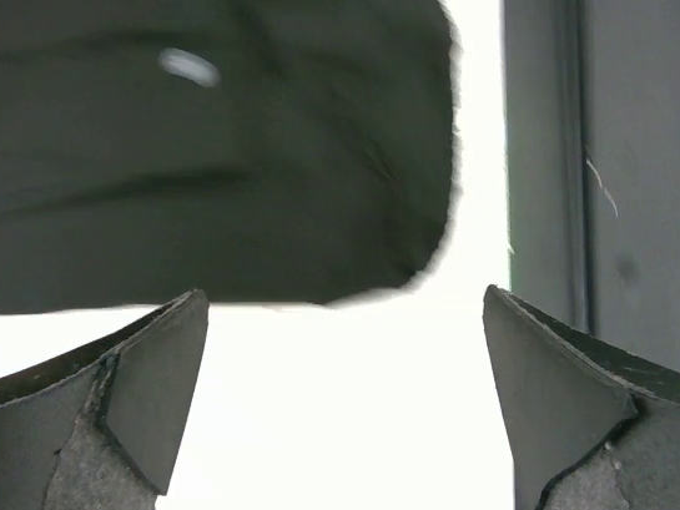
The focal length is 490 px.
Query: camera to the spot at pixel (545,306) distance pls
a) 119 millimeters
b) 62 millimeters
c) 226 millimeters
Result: c
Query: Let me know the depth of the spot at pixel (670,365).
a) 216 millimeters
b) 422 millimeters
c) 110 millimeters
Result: a
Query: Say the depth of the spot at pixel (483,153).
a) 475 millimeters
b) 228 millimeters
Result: b
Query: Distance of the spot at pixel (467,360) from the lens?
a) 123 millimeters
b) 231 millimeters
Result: b
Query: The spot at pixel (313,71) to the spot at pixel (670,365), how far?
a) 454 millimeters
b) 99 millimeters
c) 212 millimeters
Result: c
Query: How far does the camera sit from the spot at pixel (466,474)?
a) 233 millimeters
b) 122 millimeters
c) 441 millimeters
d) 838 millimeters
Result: a
